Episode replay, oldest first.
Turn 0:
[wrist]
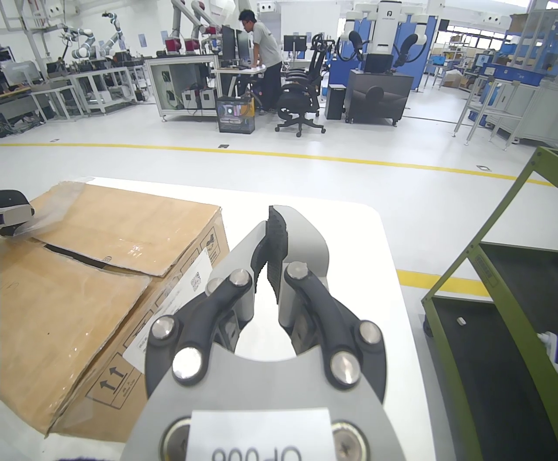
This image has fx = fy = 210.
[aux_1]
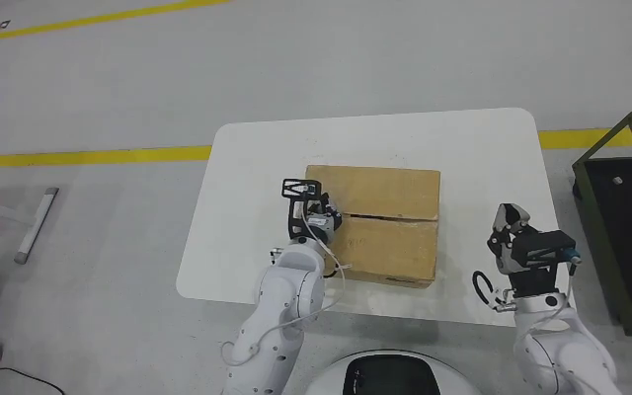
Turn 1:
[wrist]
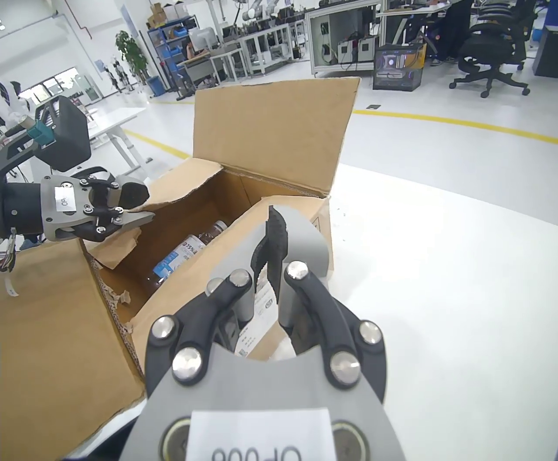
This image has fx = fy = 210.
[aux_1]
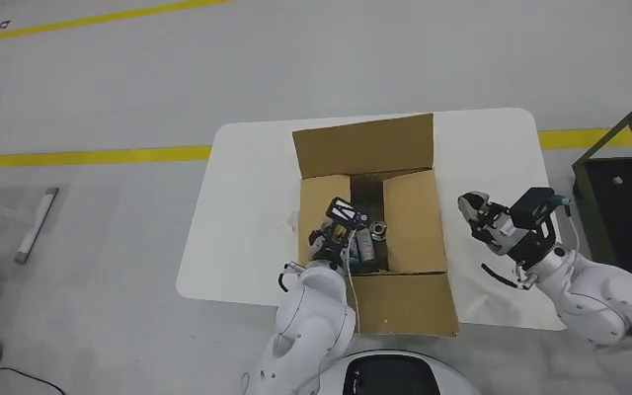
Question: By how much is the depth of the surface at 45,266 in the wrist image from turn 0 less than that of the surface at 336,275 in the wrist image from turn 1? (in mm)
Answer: 133 mm.

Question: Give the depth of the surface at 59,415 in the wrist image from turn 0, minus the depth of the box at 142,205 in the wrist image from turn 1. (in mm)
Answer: -192 mm.

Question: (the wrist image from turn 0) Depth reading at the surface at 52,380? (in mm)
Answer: 128 mm.

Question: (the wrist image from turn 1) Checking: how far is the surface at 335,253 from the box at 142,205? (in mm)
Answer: 318 mm.

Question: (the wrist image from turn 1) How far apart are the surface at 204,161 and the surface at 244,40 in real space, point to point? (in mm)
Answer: 5191 mm.

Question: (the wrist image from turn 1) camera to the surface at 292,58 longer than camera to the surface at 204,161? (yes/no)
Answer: Yes.

